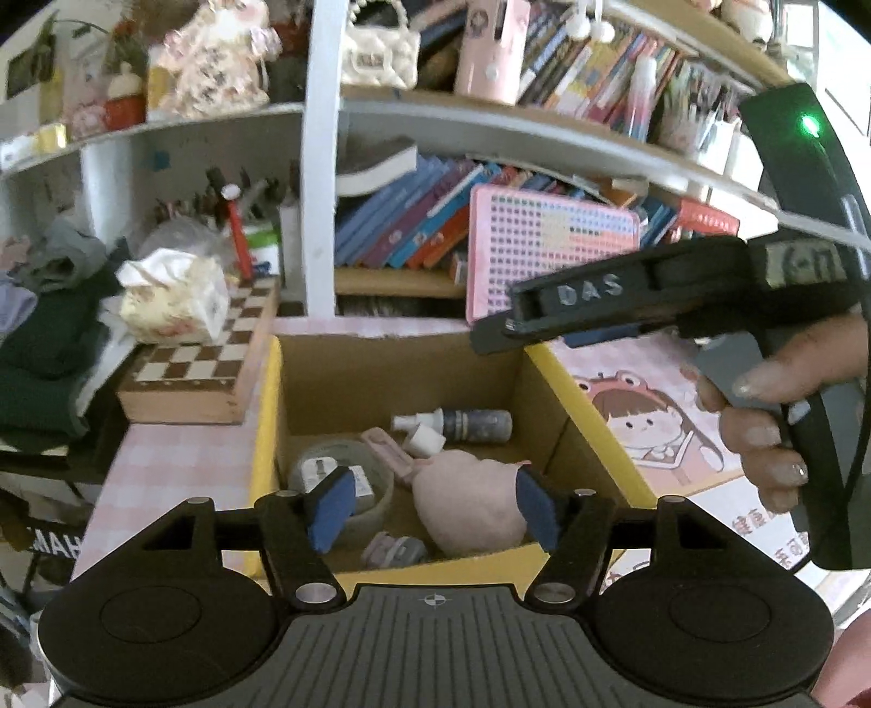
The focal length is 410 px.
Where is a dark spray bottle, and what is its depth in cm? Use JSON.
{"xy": [468, 425], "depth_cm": 39.0}
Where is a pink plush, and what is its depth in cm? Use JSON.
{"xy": [471, 510], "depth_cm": 26.3}
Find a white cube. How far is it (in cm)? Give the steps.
Pixel: (425, 440)
Edges: (415, 456), (432, 429)
Apparent span = √((432 - 415)² + (456 - 429)²) = 32 px
True span ≈ 3.0 cm
Distance from the camera = focal length · true span / apparent span = 410 · 3.0 / 32 = 38.4 cm
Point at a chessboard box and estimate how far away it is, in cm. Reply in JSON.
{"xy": [202, 371], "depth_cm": 37.4}
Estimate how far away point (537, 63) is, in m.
0.479
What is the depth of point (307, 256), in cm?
52.8
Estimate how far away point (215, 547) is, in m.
0.069
